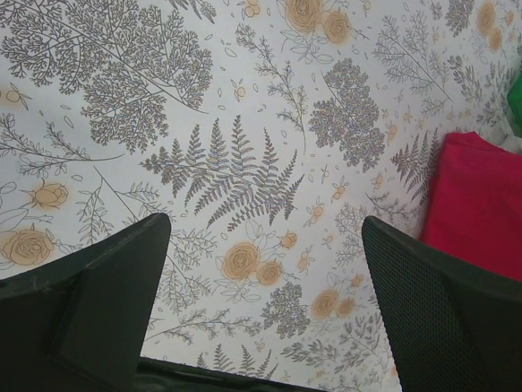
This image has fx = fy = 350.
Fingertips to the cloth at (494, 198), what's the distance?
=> It's 15.4 in.
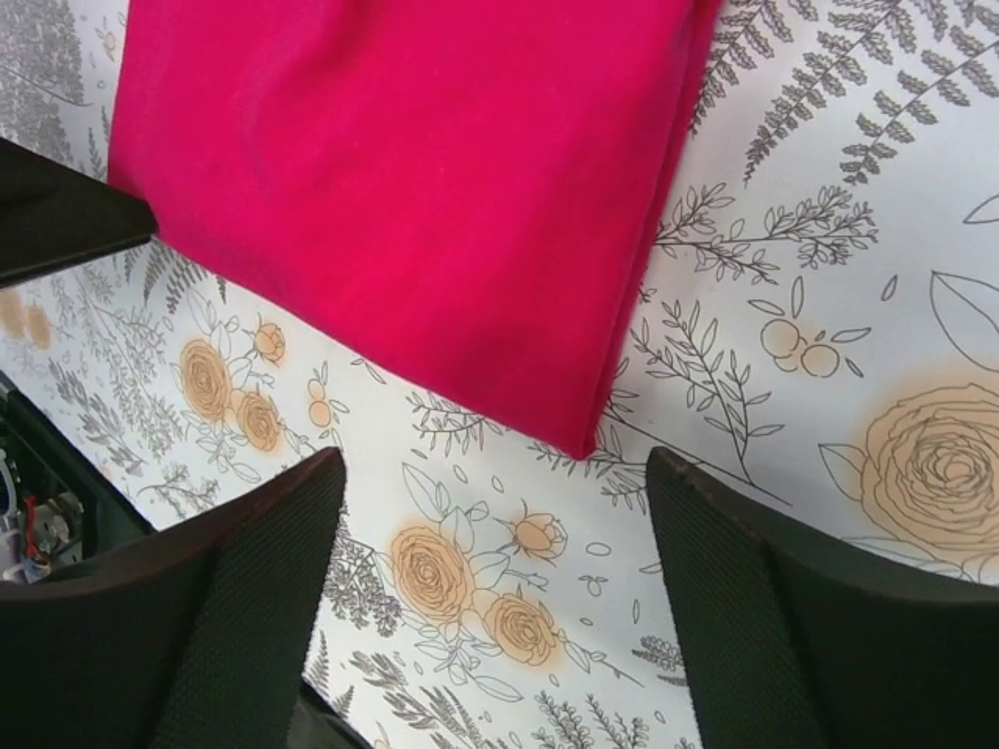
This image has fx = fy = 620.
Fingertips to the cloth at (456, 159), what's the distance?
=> It's 3.4 in.
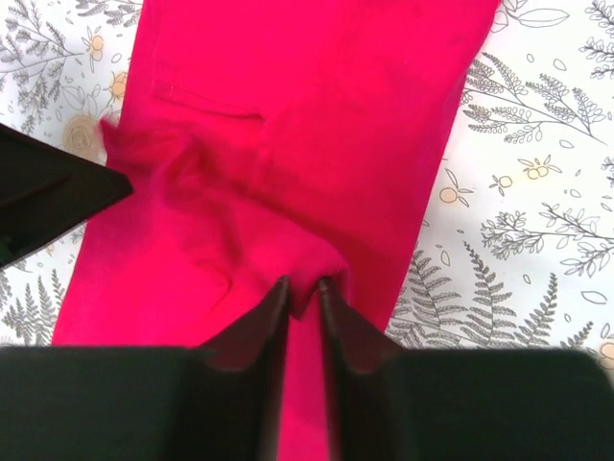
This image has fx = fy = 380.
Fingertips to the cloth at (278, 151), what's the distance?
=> It's 3.7 in.
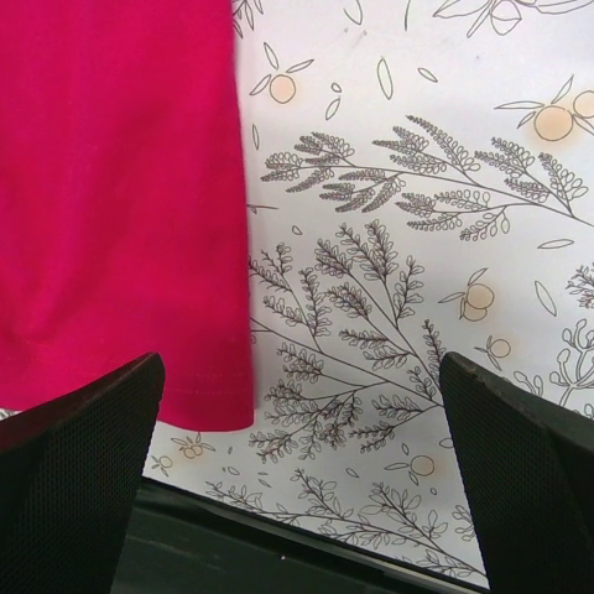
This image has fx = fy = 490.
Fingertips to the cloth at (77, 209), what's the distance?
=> It's 4.2 in.
